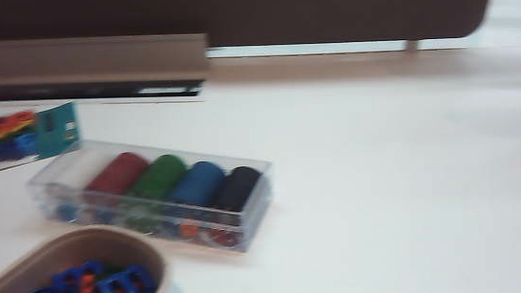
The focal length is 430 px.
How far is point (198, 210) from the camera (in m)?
0.351
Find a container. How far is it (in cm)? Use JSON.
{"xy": [57, 188], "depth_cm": 38.7}
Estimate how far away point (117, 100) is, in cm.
60.7
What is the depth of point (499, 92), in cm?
57.5
